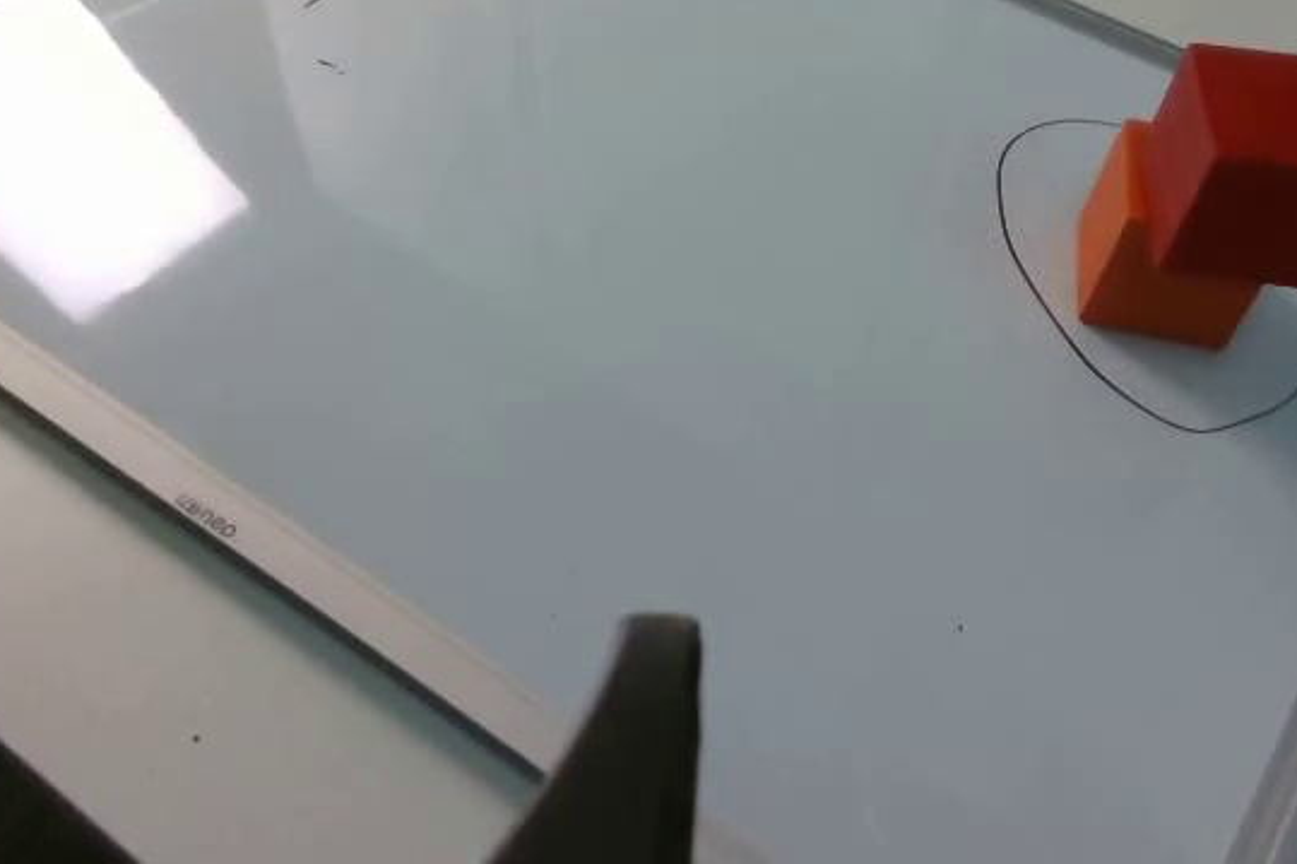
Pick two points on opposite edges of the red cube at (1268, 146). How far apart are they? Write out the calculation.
True span ≈ 6.7 cm
Edge pixels: (1252, 281), (1280, 54)
Apparent span = √((1280 − 1252)² + (281 − 54)²) = 229 px
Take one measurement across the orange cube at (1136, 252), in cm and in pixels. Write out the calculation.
True span ≈ 6.3 cm
Edge pixels: (1093, 188), (1200, 345)
Apparent span = √((1200 − 1093)² + (345 − 188)²) = 190 px
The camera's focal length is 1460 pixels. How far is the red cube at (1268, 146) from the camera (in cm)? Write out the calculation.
Distance = focal length × true span ÷ apparent span = 1460 × 6.7 ÷ 229 = 42.7 cm
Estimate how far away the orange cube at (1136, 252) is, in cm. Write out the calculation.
Distance = focal length × true span ÷ apparent span = 1460 × 6.3 ÷ 190 = 48.4 cm
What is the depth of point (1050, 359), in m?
0.487
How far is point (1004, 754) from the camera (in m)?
0.396
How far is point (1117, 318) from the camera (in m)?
0.490
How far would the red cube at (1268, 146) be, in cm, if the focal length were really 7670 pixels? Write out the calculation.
Distance = focal length × true span ÷ apparent span = 7670 × 6.7 ÷ 229 = 224.4 cm
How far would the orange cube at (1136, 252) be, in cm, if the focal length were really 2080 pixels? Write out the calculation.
Distance = focal length × true span ÷ apparent span = 2080 × 6.3 ÷ 190 = 69.0 cm
